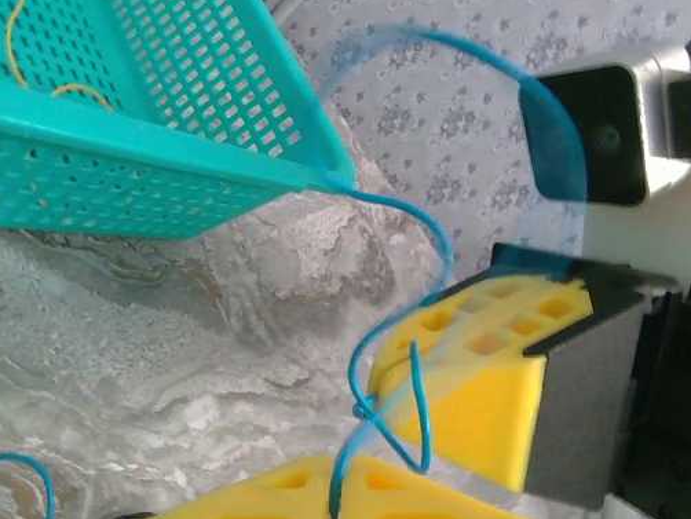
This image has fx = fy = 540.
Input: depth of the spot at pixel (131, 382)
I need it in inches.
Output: Around 9.7 inches.
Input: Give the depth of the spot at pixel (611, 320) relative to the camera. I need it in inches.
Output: Maybe 5.2 inches.
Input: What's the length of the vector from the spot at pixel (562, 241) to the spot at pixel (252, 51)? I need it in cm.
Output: Around 48.1 centimeters, point to point.
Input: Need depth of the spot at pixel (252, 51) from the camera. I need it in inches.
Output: The spot at pixel (252, 51) sits about 13.3 inches away.
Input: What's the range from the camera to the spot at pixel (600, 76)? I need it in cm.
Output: Roughly 15.2 centimeters from the viewpoint.
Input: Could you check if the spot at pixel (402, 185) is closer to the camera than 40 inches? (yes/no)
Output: yes
